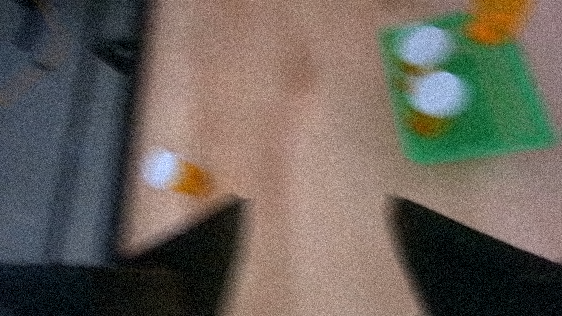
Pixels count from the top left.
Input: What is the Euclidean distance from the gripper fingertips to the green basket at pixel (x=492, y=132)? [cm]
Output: 29.0 centimetres
